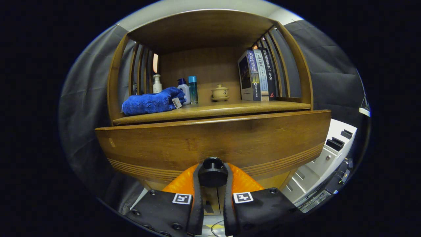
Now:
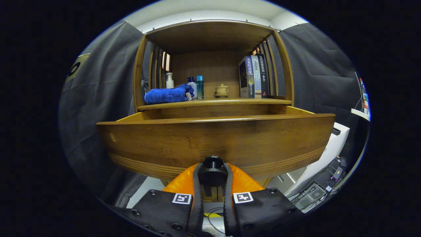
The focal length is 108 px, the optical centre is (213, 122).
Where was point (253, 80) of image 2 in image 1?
[258, 79]
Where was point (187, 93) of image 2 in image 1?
[174, 99]
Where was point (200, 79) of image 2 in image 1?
[193, 80]
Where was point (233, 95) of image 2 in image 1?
[233, 98]
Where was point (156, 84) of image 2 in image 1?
[139, 89]
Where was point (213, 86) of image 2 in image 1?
[209, 88]
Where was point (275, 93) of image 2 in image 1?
[286, 94]
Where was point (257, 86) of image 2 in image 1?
[263, 86]
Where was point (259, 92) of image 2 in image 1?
[266, 94]
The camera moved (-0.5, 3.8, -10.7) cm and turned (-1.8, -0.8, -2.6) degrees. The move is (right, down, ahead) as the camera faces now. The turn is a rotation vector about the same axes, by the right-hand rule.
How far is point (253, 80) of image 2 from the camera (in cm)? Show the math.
Same point in image 1: (258, 79)
Lens distortion: too large to triangulate
Estimated depth ≈ 45.6 cm
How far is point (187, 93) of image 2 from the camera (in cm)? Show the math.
Same point in image 1: (174, 99)
Lens distortion: too large to triangulate
Estimated depth ≈ 42.5 cm
